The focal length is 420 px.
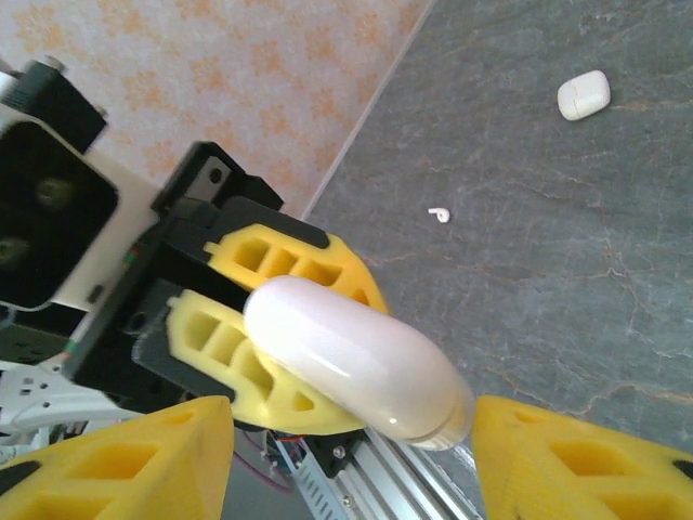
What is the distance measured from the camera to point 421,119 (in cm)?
59.2

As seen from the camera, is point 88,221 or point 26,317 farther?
point 26,317

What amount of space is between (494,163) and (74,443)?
0.484m

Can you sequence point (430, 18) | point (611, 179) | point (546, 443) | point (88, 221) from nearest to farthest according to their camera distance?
point (546, 443) < point (88, 221) < point (611, 179) < point (430, 18)

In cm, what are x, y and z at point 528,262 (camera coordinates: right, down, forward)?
(17.5, 0.6, 41.4)

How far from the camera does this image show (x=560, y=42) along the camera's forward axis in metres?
0.475

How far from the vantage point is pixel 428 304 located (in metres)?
0.479

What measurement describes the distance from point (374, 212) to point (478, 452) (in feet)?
1.689

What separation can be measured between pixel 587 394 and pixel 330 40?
628 millimetres

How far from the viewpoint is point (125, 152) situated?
1.978ft

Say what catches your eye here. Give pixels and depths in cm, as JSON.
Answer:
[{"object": "earbud", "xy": [437, 215], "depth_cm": 51.0}, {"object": "spare case", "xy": [585, 94], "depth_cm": 41.0}]

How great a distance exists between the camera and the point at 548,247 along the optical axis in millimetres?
406

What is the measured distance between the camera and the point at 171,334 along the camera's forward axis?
12.6cm

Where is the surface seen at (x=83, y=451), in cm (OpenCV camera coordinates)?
(-4.3, 3.1, 6.7)

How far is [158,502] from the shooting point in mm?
60

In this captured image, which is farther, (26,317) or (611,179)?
(611,179)

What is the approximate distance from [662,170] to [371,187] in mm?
350

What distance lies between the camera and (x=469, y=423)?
0.097 m
